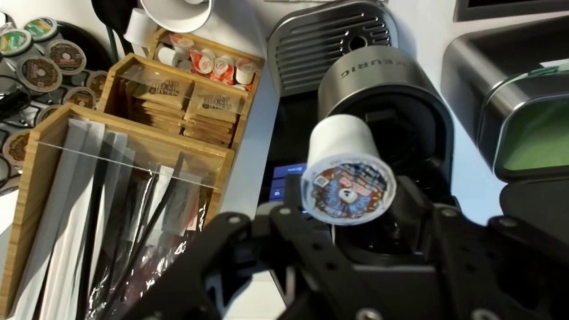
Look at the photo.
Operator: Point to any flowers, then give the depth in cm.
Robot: no flowers in this image
Operator: Depth to the coffee maker located at (373, 75), please.
Robot: 27.5 cm
